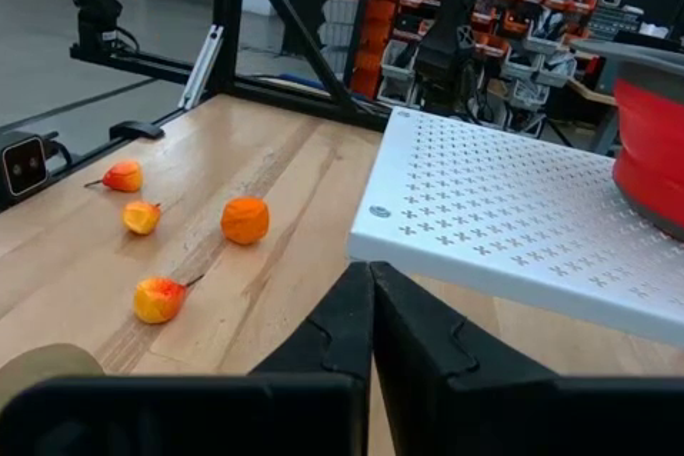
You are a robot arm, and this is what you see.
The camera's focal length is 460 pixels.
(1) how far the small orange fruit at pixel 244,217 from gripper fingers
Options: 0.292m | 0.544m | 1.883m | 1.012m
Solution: 0.292m
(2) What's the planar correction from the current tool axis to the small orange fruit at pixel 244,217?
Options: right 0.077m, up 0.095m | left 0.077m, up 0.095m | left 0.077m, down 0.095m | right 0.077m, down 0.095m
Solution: left 0.077m, down 0.095m
